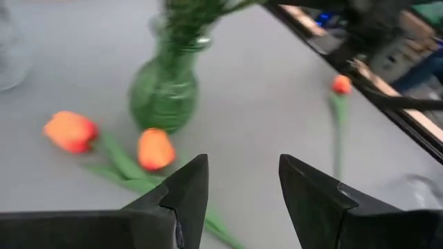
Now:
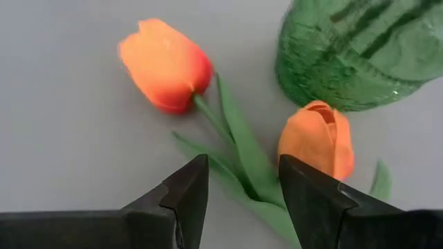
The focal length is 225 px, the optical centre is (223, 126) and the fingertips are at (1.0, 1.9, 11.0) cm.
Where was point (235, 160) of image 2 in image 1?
[116, 167]
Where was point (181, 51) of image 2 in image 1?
[79, 123]
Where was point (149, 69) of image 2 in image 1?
[63, 133]
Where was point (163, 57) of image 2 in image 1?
[70, 127]
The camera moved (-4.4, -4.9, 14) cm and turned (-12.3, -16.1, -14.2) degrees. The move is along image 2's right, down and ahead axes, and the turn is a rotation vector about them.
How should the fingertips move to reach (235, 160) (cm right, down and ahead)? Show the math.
In image 1: (116, 167)
Lens distortion: small
With the camera's turn undone = (116, 167) rotated by (12.3, 16.1, 14.2) degrees = (186, 99)
Shift in y = 99 - 160 = -61 px
Pixels from centre = 99 - 126 = -27 px
Depth = (focal length * move down - pixels from centre * move ahead) / shift = (225 * (-4.9) - (-27) * 14) / (-61) = (-1102.5 - (-378)) / (-61) = -724.5 / (-61) = 11.9 cm
Right of the camera = (x - centre x) * depth / focal length = (235 - 223) * 11.9 / 225 = 0.6 cm
Down from the camera = (y - centre y) * depth / focal length = (160 - 126) * 11.9 / 225 = 1.8 cm
Offset = (right, down, depth) - fingertips = (0.6, 1.8, 11.9) - (1.0, 1.9, 11.0) = (-0.4, -0.1, 0.9) cm
Is that point where the fingertips would close? maybe
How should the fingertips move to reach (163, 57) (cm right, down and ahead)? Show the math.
In image 1: (70, 127)
Lens distortion: small
With the camera's turn undone = (70, 127) rotated by (12.3, 16.1, 14.2) degrees = (155, 54)
Shift in x = 155 - 163 = -8 px, too small to triangulate
Depth ~ 10.7 cm
Right of the camera = (x - centre x) * depth / focal length = (163 - 223) * 10.7 / 225 = -2.9 cm
Down from the camera = (y - centre y) * depth / focal length = (57 - 126) * 10.7 / 225 = -3.3 cm
Offset = (right, down, depth) - fingertips = (-2.9, -3.3, 10.7) - (1.0, 1.9, 11.0) = (-3.9, -5.2, -0.3) cm
Is that point where the fingertips would close? no
